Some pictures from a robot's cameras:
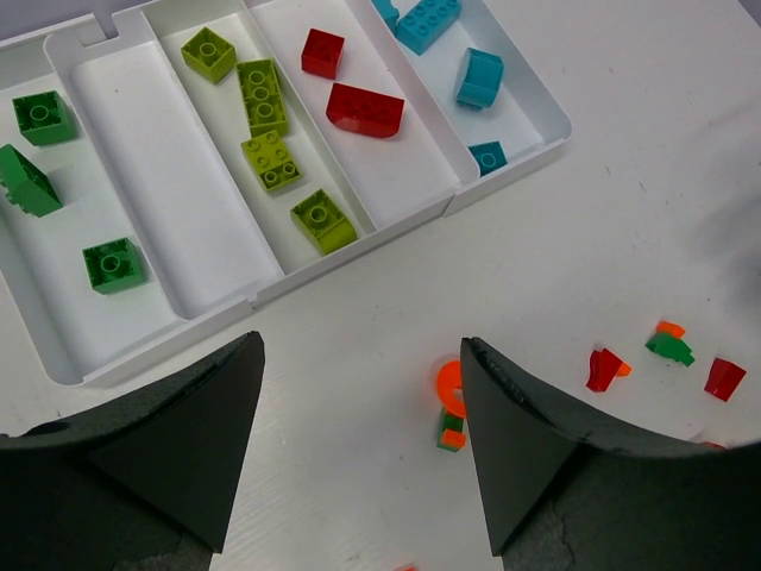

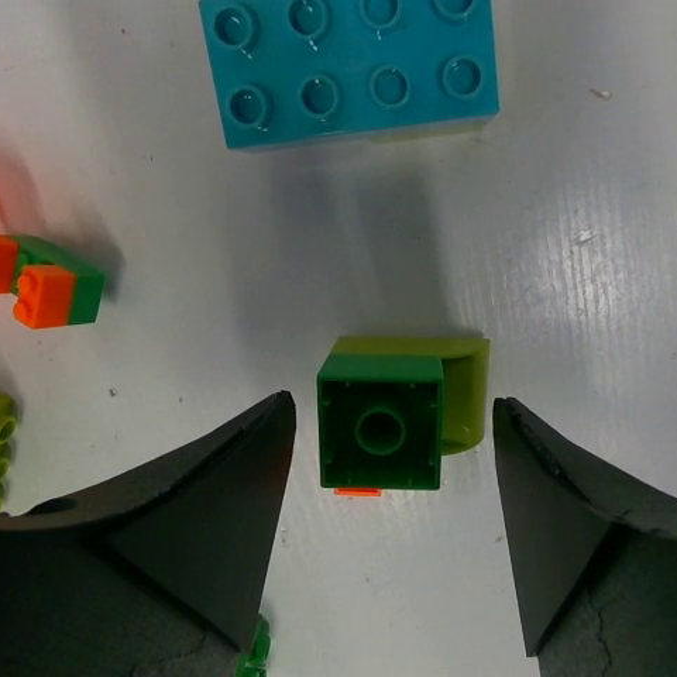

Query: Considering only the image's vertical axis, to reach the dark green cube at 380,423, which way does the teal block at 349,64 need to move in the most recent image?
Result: Down.
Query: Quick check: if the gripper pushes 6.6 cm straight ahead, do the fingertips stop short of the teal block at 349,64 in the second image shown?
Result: No.
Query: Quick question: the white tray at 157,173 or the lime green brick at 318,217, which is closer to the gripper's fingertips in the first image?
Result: The lime green brick.
